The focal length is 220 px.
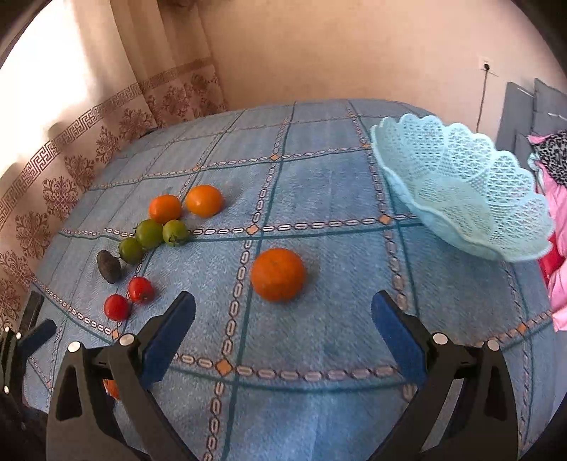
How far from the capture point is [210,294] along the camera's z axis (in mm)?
173

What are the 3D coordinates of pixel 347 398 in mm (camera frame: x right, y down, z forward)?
(41, 103, 102)

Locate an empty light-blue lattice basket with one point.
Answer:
(460, 187)

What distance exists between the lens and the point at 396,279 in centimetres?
14.6

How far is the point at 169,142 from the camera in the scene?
0.41 m

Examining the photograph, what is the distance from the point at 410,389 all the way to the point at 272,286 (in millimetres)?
120

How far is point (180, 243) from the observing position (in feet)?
0.69

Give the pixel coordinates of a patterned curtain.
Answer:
[88,117]

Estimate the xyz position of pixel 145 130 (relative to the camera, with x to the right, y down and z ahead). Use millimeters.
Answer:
(-463, -348, 578)

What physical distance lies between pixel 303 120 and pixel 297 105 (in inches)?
4.42

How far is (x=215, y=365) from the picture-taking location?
13.3cm

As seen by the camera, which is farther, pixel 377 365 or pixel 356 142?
pixel 356 142

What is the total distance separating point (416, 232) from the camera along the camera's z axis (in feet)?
0.54

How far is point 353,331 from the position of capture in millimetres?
131

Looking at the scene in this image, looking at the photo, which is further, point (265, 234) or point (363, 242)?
point (265, 234)

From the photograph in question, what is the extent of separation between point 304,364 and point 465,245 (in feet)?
0.43

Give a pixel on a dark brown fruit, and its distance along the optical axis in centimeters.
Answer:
(108, 266), 17.9 centimeters

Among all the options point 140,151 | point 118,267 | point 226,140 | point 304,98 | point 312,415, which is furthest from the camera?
point 304,98

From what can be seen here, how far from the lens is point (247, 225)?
217mm

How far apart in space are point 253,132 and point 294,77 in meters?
0.81
